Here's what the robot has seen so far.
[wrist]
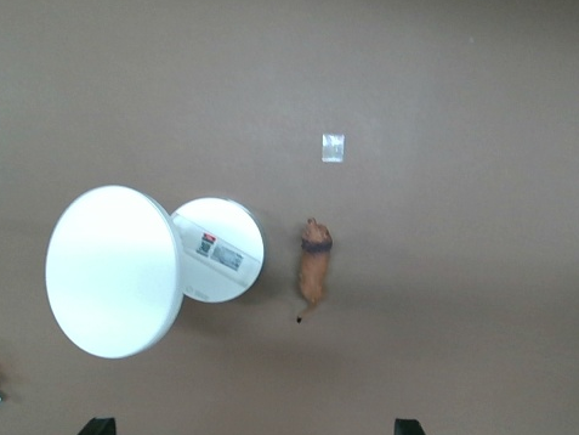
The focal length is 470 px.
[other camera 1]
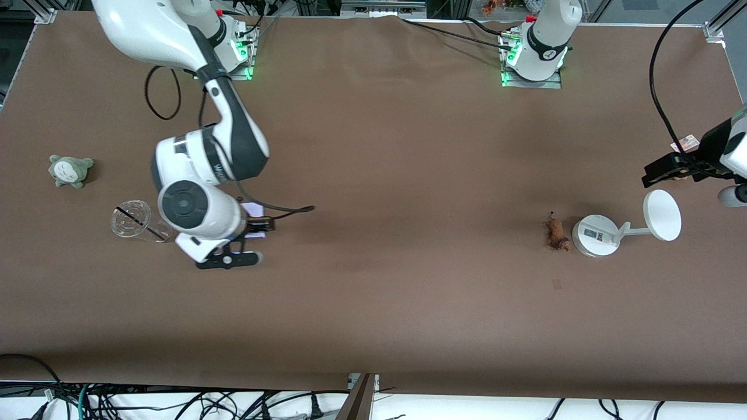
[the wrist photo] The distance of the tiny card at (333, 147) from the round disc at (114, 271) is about 31.2 centimetres.
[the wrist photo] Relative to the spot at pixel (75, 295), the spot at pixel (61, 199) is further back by 23.5 centimetres.
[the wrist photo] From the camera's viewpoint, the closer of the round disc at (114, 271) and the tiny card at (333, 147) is the round disc.
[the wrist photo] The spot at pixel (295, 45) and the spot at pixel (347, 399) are 42.2 centimetres apart.
